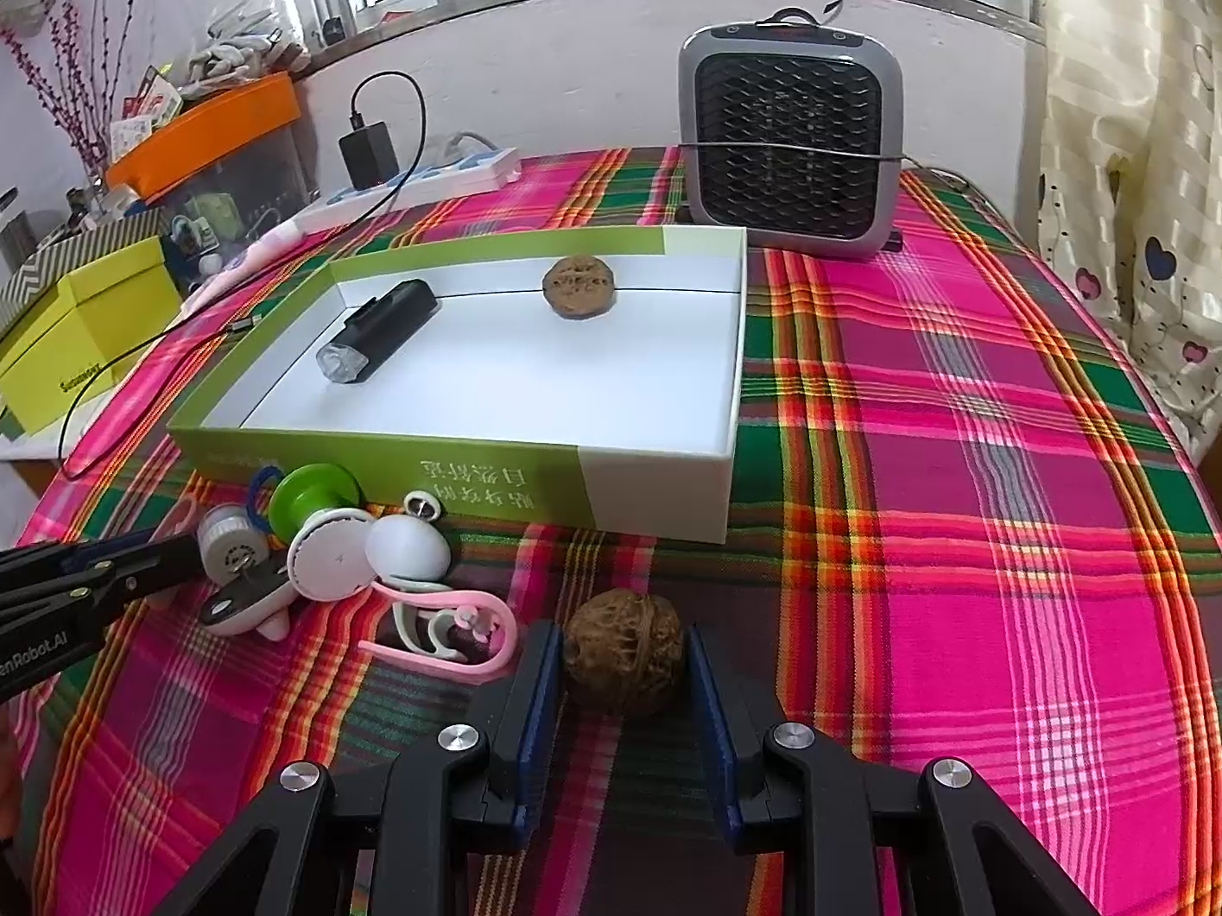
<question>the brown wrinkled walnut @ (x=580, y=287) how wide
Round it.</question>
<answer>about 0.03 m</answer>
